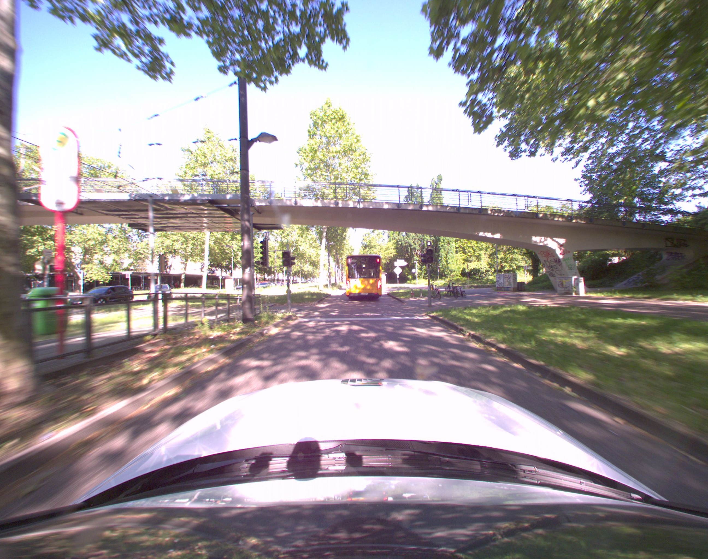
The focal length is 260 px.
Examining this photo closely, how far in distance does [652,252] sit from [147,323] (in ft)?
106

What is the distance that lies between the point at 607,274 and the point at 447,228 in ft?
48.3

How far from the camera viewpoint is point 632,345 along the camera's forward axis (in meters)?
4.69

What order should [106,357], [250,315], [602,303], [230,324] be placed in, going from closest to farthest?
[106,357] → [230,324] → [250,315] → [602,303]

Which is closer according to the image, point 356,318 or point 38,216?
point 356,318

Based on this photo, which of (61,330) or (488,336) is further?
(61,330)

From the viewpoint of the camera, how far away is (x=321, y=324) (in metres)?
9.13

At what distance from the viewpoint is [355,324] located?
912 cm

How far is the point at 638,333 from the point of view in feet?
17.5

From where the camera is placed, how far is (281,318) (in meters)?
9.76

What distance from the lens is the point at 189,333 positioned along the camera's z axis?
645 centimetres

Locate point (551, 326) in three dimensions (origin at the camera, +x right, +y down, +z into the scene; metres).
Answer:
(4.85, 1.20, 6.68)

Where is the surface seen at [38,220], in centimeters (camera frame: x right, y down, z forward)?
(-1690, -301, 1399)

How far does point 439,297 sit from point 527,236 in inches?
251

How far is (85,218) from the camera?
556 inches

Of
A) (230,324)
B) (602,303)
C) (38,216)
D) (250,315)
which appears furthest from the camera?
(38,216)

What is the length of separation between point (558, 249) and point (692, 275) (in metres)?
5.46

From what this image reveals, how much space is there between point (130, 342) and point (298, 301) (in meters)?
12.4

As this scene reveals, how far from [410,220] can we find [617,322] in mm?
10682

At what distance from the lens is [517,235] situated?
1612 centimetres

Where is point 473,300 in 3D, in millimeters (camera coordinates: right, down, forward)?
(6543, 1263, 15100)

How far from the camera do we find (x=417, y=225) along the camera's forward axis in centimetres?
1558
